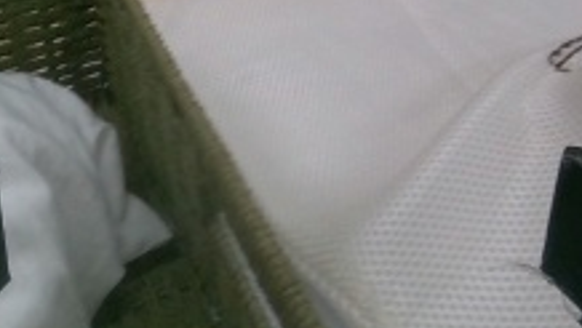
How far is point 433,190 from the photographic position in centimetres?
25.7

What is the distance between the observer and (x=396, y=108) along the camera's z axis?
14.11 inches

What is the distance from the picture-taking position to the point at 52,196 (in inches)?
7.73

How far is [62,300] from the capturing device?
0.186 metres

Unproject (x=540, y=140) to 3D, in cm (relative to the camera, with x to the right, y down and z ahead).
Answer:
(10.7, -1.1, 26.7)

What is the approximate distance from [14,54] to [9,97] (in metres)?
0.079

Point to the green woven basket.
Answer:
(185, 164)

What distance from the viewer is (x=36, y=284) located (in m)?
0.179

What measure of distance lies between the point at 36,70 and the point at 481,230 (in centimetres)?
23.0

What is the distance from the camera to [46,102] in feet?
0.761

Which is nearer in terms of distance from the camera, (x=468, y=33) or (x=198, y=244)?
(x=198, y=244)

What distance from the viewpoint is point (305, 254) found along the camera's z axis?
0.287 metres

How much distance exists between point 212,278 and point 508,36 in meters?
0.287

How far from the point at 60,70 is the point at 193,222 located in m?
0.130

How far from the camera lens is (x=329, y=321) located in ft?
0.879

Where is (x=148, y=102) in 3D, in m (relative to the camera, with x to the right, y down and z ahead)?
(-0.059, -0.025, 0.233)

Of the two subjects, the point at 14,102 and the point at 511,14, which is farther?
the point at 511,14

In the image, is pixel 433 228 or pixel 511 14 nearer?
pixel 433 228
